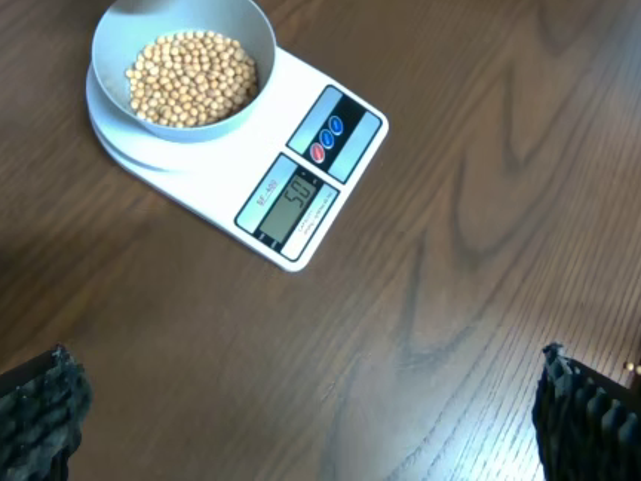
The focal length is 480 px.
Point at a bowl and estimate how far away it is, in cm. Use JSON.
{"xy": [211, 6], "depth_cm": 35.1}
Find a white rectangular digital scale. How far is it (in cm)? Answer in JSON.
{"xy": [267, 178], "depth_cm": 36.4}
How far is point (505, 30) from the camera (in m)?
0.463
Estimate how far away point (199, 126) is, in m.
0.314
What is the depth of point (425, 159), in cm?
40.9
